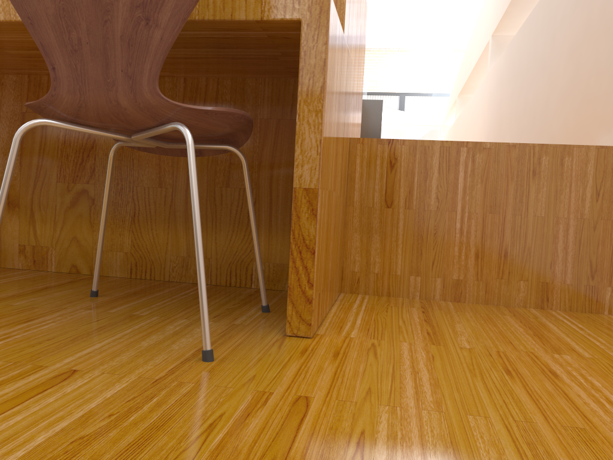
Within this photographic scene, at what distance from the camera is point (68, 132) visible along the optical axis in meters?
1.50

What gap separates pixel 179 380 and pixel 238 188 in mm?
783

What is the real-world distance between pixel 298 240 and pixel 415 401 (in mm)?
367

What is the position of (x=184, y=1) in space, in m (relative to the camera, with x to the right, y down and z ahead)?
(-0.18, -0.34, 0.79)

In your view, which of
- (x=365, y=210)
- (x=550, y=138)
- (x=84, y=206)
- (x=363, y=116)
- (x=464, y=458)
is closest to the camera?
(x=464, y=458)

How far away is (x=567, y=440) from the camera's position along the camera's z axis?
58 cm

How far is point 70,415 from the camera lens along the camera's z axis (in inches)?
22.8

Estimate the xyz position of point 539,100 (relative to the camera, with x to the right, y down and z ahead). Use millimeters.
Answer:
(1017, -562, 2315)

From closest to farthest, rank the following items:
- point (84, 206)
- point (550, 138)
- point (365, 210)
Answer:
1. point (365, 210)
2. point (84, 206)
3. point (550, 138)

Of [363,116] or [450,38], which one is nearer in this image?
[363,116]

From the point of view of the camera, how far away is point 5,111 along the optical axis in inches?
60.2

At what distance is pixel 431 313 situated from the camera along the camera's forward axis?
4.01ft

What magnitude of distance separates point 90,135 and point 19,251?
1.33 feet

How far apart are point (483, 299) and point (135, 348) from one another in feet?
2.95

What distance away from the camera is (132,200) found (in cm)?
148

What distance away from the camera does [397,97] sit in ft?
27.8

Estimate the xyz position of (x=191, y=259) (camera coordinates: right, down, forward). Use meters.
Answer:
(-0.32, 0.08, 1.45)

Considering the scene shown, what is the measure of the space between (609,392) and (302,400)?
0.44 metres

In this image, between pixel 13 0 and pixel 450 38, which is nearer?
pixel 13 0

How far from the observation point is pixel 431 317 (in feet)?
3.88

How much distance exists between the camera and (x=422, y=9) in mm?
7843

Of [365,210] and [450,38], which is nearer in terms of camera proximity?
[365,210]

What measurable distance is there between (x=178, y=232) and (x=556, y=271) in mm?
992
